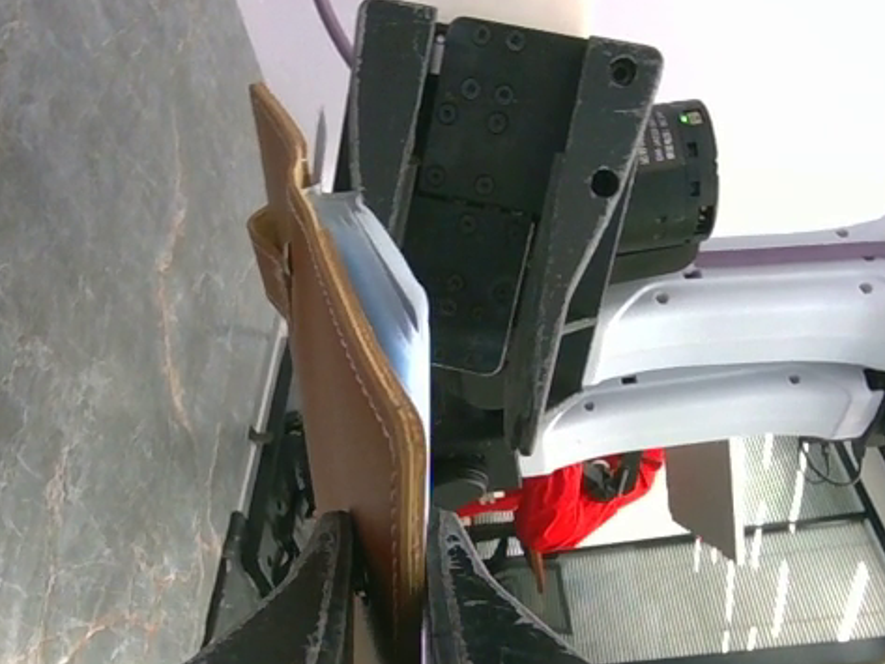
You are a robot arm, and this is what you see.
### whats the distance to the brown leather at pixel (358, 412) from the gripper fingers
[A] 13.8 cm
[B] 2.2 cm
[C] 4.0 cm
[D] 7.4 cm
[C]

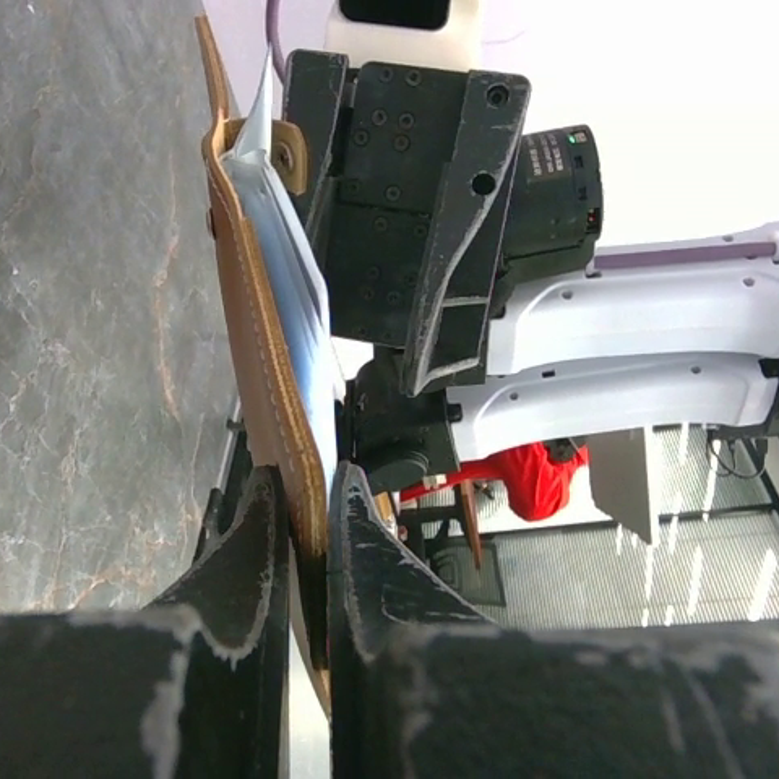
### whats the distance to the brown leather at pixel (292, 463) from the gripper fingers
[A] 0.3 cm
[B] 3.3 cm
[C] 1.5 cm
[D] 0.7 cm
[B]

